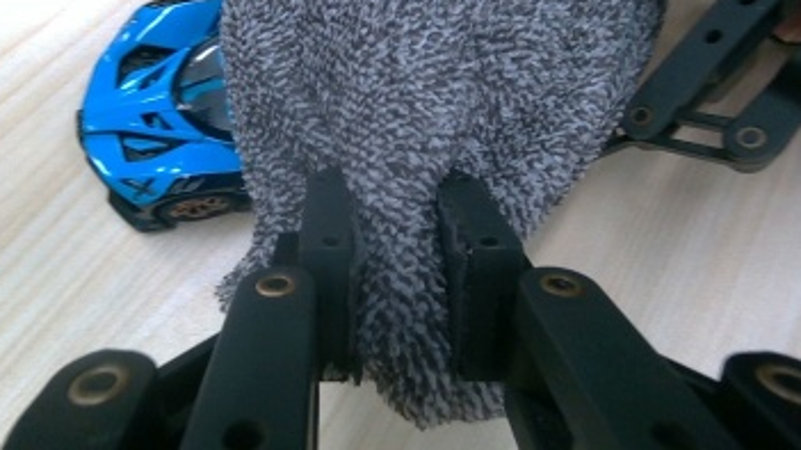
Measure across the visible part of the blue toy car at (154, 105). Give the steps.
Actual size ≈ 6.7 cm
Edge pixels: (141, 7), (171, 224)
Size in pixels = √((171 − 141)² + (224 − 7)²) = 219 px
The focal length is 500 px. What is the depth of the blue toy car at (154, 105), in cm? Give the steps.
Depth = focal length × actual size / size in pixels = 500 × 6.7 / 219 = 15.3 cm
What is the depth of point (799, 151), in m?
0.18
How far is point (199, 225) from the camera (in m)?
0.15
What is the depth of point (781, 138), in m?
0.11
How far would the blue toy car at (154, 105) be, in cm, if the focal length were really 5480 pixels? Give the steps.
Depth = focal length × actual size / size in pixels = 5480 × 6.7 / 219 = 167.7 cm
